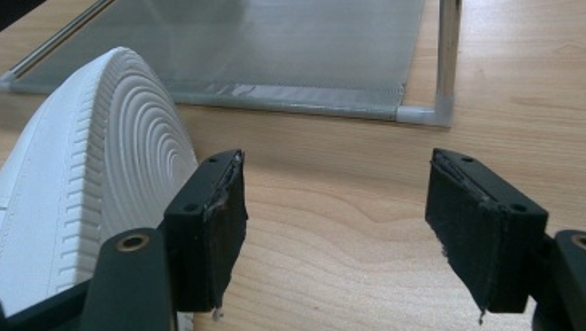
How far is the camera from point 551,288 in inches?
2.45

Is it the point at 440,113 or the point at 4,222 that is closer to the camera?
the point at 4,222

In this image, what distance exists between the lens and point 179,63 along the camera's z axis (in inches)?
13.82

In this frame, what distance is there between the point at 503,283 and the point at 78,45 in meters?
0.507

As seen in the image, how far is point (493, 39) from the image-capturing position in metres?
0.265

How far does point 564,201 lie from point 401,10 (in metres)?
0.220

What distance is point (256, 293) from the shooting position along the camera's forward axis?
7.44 inches

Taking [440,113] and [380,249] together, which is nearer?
[380,249]

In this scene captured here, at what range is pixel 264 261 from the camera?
0.199 metres

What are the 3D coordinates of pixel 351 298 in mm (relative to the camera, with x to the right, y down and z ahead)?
(29, 66, 175)

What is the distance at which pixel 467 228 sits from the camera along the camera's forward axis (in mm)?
78

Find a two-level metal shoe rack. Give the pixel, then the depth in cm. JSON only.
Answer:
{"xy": [288, 34], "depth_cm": 33.6}

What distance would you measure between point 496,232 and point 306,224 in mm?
144

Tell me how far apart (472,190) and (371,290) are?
0.373 ft

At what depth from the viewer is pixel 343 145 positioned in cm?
23.6

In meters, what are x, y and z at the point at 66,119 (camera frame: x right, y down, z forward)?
(-0.090, -0.018, 0.141)

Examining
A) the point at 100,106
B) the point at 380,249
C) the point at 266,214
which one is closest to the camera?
the point at 100,106

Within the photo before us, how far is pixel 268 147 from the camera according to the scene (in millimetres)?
253
